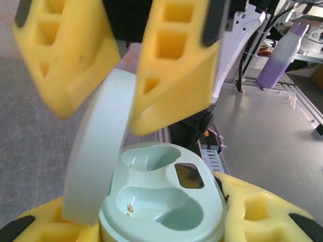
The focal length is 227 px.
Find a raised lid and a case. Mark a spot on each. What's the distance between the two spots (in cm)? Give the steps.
Raised lid: at (100, 139), depth ≈ 5.1 cm
Case: at (166, 196), depth ≈ 7.5 cm
Difference across the image ≈ 2.8 cm
Depth difference = 7.5 − 5.1 = 2.4 cm
Straight-line distance = √(difference across the image² + depth difference²) = √(2.8² + 2.4²) = 3.7 cm
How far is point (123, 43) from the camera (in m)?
0.141
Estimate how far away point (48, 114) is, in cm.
54.0
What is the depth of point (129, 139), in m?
0.534
